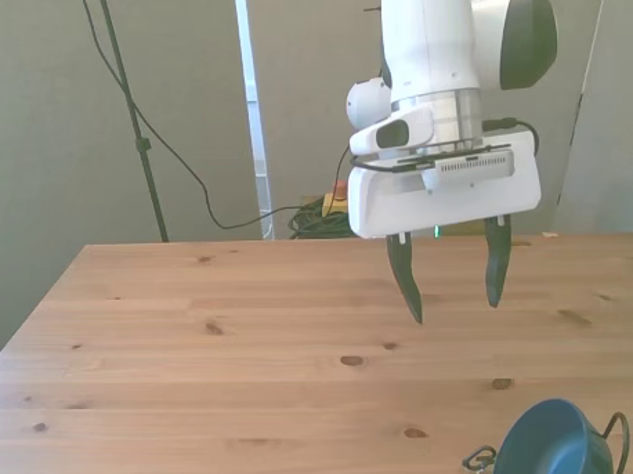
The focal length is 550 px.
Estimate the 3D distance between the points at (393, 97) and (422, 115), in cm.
4.6
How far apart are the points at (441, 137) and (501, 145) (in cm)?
7.6
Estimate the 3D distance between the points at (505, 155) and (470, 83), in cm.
8.5
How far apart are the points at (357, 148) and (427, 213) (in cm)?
9.6
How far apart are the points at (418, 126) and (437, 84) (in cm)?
4.0
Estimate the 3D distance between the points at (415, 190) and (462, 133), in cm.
6.9
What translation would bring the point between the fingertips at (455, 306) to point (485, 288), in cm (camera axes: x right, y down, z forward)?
3.6, -1.9, 0.9
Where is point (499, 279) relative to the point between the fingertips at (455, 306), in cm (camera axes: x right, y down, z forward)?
4.5, -2.9, -0.9
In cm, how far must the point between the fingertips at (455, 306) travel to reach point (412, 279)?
6.4
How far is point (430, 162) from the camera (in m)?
0.534
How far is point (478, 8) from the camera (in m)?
0.565
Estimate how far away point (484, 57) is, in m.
0.565
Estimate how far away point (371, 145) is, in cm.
51.3
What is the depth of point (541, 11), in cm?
54.7
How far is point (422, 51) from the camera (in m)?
0.500
